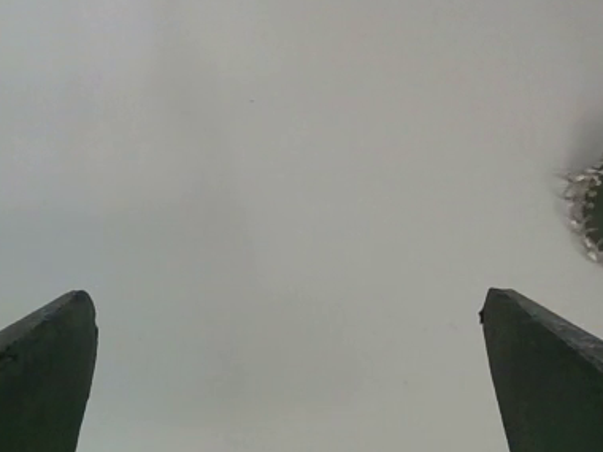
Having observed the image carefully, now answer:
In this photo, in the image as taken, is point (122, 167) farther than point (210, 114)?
No

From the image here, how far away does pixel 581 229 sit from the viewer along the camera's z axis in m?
0.419

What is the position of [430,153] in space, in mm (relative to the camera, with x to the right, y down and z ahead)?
(80, -45, 423)

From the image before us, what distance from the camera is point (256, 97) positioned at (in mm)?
408

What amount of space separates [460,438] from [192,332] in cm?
13.8

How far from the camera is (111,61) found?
394 millimetres

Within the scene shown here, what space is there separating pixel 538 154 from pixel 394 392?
0.205 meters

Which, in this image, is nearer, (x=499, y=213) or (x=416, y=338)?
(x=416, y=338)

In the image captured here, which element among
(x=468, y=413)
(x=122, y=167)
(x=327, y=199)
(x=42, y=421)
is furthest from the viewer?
(x=327, y=199)

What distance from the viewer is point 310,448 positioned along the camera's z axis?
0.306 metres

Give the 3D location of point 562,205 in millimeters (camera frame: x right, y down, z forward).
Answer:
(163, -13, 428)

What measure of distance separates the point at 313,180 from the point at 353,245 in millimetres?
45

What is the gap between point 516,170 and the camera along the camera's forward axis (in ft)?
1.422

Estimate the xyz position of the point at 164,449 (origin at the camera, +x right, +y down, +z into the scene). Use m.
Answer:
(-0.058, 0.095, 0.289)

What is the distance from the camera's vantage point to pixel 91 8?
1.350ft

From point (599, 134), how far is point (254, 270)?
0.279m

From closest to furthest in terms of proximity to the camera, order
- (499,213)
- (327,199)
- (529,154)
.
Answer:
1. (327,199)
2. (499,213)
3. (529,154)

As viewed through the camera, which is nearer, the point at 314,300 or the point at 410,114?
the point at 314,300

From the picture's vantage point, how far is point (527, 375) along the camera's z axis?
12.4 cm

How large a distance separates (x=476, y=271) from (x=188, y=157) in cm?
17.2

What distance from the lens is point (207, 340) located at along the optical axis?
32.0 centimetres

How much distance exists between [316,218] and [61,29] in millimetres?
186

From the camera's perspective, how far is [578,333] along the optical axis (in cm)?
11.5
